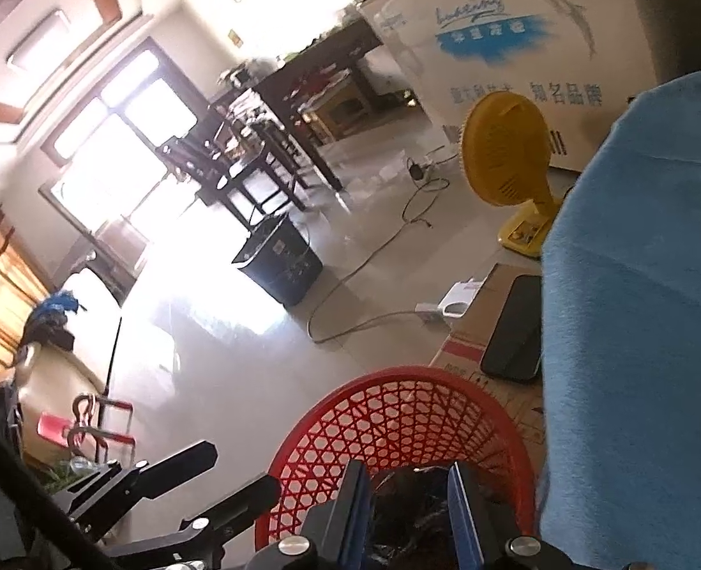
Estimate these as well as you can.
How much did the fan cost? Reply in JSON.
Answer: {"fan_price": null, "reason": "The photo doesn't show the price."}
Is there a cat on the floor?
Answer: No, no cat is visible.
From where this photo was taken, how far away is the basket seen at [398, 384]?
Answer: Along the camera's viewing axis, the basket seen at [398, 384] is 32 cm out.
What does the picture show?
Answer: A tilted view of a bright room with a shiny floor, showing black gripper jaws over a red plastic basket, with a yellow fan, a phone on cardboard, a blue cloth, a dark bin and a table with chairs nearby.
